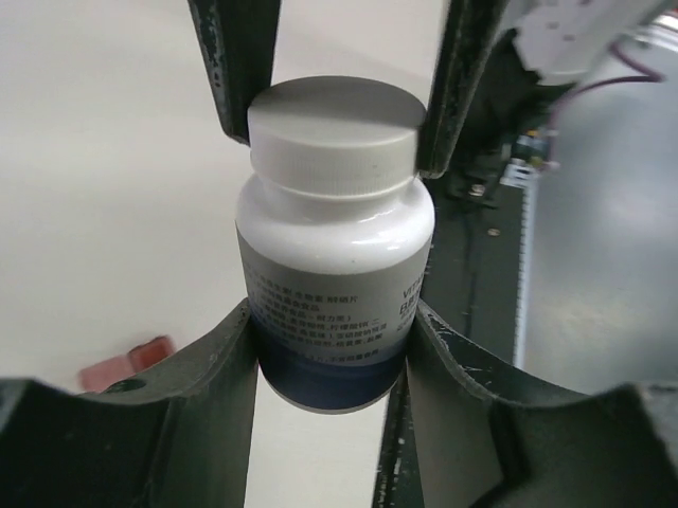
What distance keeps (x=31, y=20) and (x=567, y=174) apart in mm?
662

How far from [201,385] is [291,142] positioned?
5.0 centimetres

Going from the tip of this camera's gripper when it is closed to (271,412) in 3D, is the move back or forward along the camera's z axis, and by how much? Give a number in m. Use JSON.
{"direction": "forward", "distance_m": 0.254}

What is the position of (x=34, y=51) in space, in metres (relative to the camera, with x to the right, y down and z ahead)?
(-0.332, -0.222, 0.442)

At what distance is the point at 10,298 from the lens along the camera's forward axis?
38.1 centimetres

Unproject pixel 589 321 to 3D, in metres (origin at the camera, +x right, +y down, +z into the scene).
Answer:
(0.298, 0.077, 0.496)

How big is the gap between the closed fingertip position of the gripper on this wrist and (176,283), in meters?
0.312

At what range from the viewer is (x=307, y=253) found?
91 millimetres

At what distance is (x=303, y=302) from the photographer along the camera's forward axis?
0.327ft

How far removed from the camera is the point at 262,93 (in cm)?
9.7

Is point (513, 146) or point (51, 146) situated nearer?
point (51, 146)

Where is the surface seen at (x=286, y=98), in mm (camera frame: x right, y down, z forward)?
(-13, -36, 94)

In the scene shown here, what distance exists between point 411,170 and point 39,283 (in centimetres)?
42.7

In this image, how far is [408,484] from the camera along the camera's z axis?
1.343 feet

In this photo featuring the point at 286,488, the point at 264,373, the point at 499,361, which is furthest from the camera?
the point at 286,488

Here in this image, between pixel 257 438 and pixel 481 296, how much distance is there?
28.4cm

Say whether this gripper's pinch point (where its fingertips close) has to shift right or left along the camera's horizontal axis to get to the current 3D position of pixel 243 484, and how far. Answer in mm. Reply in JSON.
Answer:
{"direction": "left", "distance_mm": 25}

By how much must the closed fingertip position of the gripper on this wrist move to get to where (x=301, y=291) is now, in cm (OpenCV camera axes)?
(-0.8, -1.0, -5.2)

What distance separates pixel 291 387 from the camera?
0.127m

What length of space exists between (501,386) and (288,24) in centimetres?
54.6

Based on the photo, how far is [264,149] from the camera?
86 mm

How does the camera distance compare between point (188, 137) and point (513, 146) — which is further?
point (513, 146)

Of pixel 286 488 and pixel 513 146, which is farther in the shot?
pixel 513 146

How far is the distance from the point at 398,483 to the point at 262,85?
1.360ft

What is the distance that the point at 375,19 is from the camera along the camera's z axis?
1.775 feet

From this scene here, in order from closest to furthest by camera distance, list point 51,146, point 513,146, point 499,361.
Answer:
point 499,361, point 51,146, point 513,146

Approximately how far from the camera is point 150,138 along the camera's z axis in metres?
0.444
